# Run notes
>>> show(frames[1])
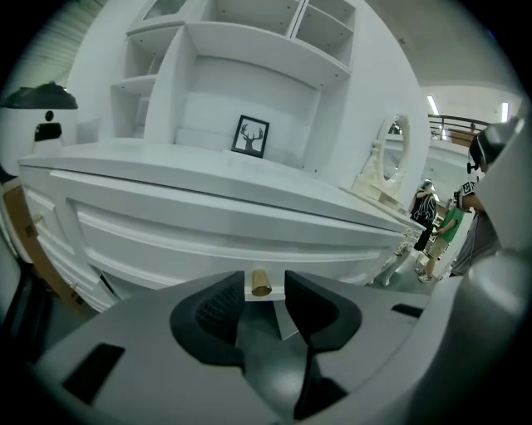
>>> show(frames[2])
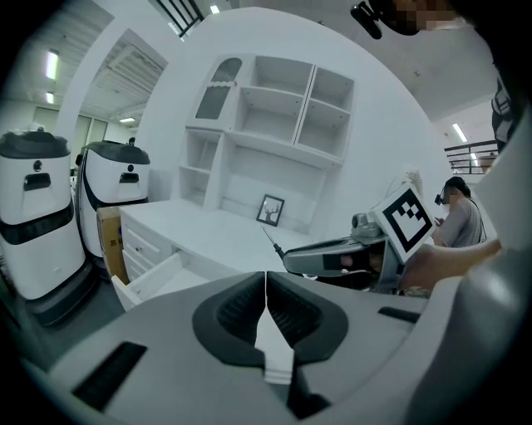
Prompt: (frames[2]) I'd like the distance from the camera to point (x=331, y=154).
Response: 32.2 inches

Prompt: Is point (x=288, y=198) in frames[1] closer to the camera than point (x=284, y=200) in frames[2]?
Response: Yes

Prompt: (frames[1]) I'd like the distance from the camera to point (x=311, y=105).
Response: 22.8 inches

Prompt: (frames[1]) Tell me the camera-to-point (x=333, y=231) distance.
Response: 5.2 inches

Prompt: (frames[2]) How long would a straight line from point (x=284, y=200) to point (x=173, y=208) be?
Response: 29.7 inches

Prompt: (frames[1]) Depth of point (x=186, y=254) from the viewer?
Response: 4.0 inches

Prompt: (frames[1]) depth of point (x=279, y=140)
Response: 25.0 inches

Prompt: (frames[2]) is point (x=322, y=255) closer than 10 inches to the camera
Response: Yes

